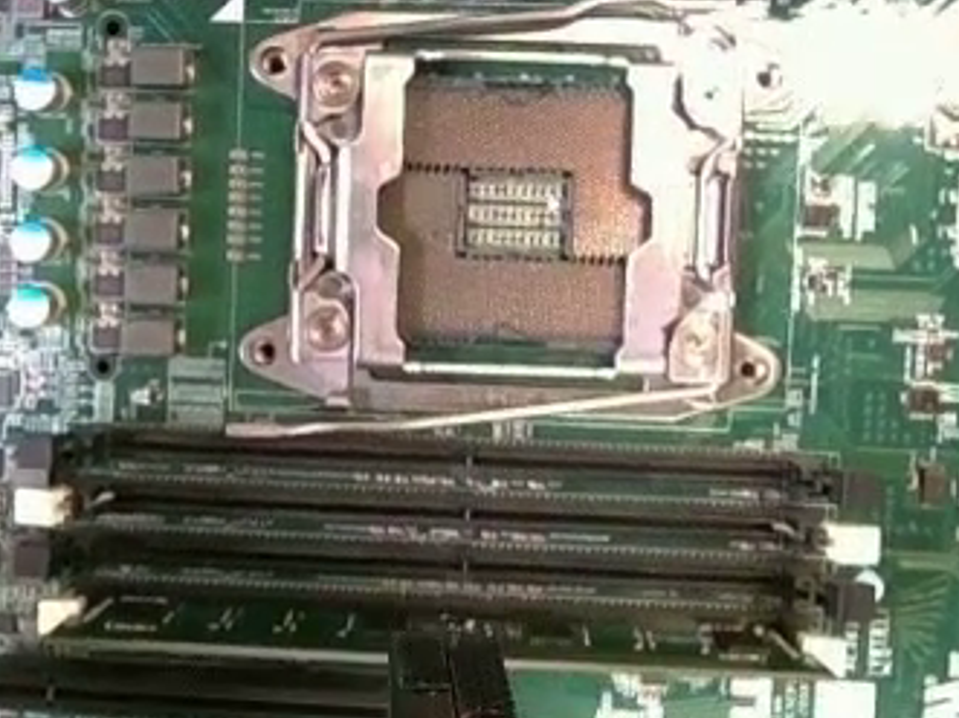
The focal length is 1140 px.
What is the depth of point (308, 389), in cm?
22.0
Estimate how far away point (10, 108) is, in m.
0.224
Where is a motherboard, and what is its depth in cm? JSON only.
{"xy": [943, 215], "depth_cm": 21.4}
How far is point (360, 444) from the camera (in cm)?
21.8
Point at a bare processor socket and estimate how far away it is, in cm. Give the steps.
Position in the image: (517, 233)
Endpoints: (298, 209), (738, 196)
Size in the image = √((738 - 298)² + (209 - 196)²) = 440 px
Real size ≈ 8.2 cm
Depth = focal length × real size / size in the image = 1140 × 8.2 / 440 = 21.2 cm
